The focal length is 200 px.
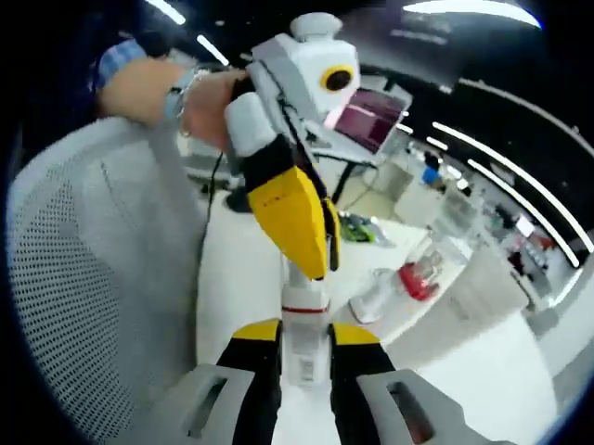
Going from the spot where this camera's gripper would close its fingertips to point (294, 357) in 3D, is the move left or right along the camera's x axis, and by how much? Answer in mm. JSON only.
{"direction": "left", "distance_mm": 19}

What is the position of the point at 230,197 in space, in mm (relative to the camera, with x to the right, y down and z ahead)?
(-149, -64, 349)

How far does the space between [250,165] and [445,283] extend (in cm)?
15.6

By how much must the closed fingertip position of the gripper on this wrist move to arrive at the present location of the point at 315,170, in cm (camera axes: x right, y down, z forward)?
(-0.7, -10.0, 1.0)

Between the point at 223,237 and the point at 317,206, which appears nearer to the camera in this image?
the point at 317,206

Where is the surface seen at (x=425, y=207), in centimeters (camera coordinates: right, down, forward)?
(162.8, -34.6, 240.7)

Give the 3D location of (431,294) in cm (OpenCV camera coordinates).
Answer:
(10.0, 5.1, 13.4)

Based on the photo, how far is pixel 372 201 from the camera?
301.1cm

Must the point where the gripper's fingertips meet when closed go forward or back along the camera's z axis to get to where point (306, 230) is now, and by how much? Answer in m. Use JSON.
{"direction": "back", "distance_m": 0.048}

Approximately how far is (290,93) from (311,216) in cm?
10.5

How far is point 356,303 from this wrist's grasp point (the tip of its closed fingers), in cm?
3.8

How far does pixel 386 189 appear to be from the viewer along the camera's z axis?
3.277 meters

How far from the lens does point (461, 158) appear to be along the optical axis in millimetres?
3259

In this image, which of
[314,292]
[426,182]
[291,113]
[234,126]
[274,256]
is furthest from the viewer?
[426,182]

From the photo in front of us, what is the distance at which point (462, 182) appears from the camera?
10.858ft

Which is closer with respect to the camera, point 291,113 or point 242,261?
point 291,113

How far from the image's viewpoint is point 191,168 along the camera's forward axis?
952 mm

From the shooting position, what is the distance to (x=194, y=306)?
0.629 ft

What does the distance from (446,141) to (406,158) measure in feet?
5.436

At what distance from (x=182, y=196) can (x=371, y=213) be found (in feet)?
8.550

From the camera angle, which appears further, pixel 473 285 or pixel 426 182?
pixel 426 182

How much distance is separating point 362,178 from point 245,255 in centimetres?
349.3

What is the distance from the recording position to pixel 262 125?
0.272ft

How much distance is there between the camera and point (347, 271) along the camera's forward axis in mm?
327

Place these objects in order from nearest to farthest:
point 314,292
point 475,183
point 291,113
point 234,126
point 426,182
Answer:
point 234,126 < point 314,292 < point 291,113 < point 426,182 < point 475,183

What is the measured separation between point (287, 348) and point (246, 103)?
0.130 meters

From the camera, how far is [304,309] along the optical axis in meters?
0.104
